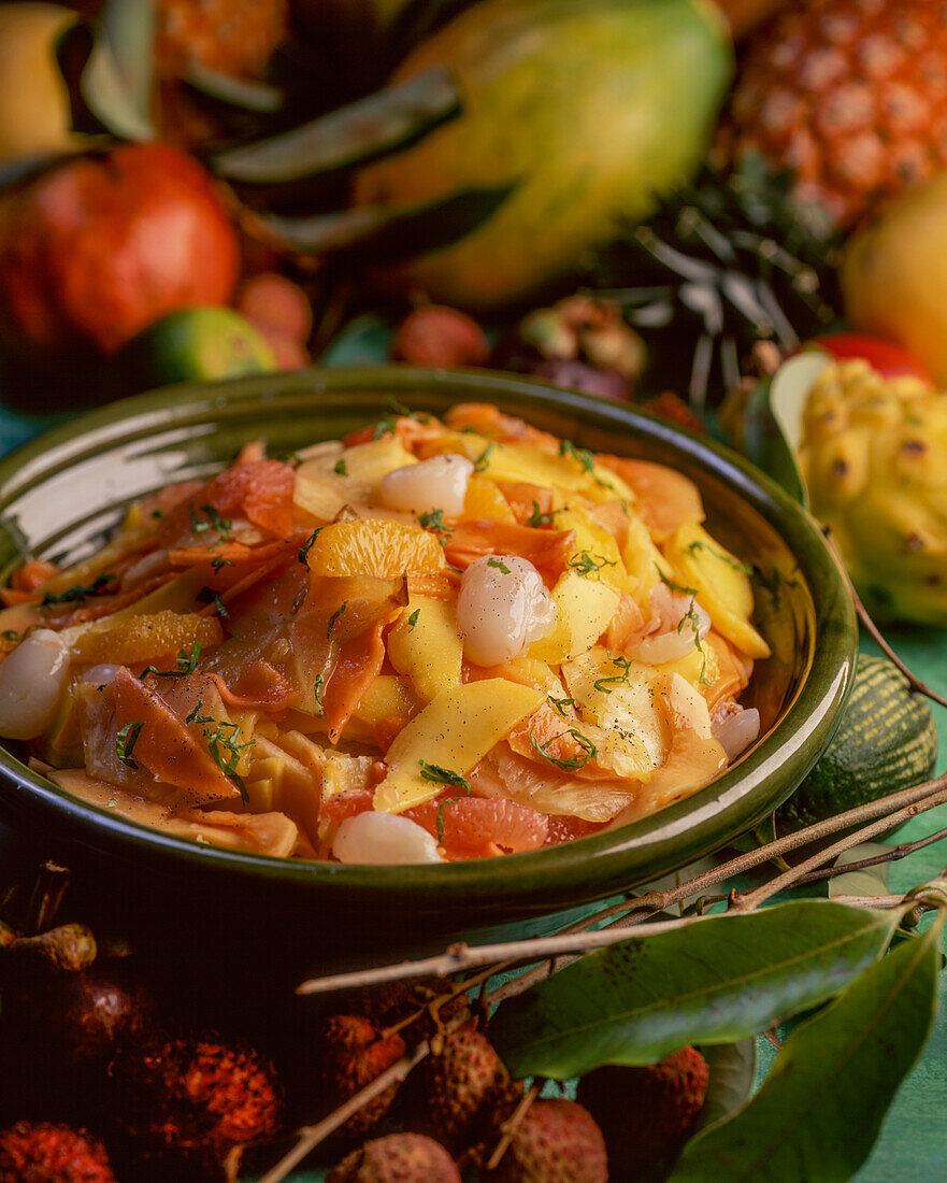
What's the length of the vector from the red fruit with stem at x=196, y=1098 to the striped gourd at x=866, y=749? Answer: 8.8 inches.
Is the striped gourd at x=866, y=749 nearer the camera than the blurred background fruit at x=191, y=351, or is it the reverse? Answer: The striped gourd.
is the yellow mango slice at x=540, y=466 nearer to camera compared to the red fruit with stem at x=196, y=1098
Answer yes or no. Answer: No.
